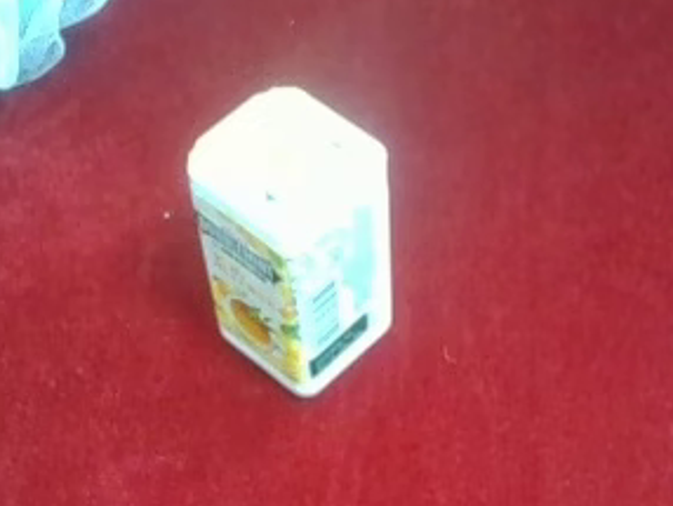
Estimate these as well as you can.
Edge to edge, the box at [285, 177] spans 5.2 cm.
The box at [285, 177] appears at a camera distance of 37.9 cm.
